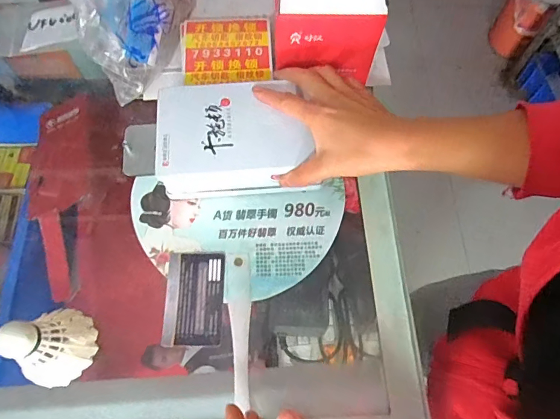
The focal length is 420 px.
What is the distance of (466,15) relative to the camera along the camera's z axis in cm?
170.7

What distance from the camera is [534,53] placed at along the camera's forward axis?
1485 millimetres

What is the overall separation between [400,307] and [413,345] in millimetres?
35

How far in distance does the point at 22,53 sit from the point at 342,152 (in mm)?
409

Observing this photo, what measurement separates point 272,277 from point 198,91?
197 millimetres

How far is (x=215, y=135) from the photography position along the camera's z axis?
397 mm

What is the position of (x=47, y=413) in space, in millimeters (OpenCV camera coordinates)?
(-201, 177, 366)

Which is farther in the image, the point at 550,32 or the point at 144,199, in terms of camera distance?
the point at 550,32

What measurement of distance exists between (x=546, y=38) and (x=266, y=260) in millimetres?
1460

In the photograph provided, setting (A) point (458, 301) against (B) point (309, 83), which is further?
(A) point (458, 301)

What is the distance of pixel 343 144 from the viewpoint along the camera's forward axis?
1.171ft

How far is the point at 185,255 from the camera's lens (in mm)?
408

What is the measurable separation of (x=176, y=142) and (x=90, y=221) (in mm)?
202

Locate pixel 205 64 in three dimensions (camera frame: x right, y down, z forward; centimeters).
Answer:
(-8.3, -16.2, 46.8)

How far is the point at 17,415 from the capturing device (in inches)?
14.37

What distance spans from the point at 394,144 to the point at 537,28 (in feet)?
4.770

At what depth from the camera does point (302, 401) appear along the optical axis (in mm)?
380

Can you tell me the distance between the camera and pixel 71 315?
37.5 cm

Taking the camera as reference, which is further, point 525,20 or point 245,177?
point 525,20

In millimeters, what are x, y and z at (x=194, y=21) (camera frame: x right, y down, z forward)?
(-100, -220, 491)

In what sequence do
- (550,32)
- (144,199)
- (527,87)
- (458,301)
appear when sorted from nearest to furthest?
(144,199), (458,301), (550,32), (527,87)

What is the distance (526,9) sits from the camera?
1451 mm

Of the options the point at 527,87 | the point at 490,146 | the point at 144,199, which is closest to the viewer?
the point at 490,146
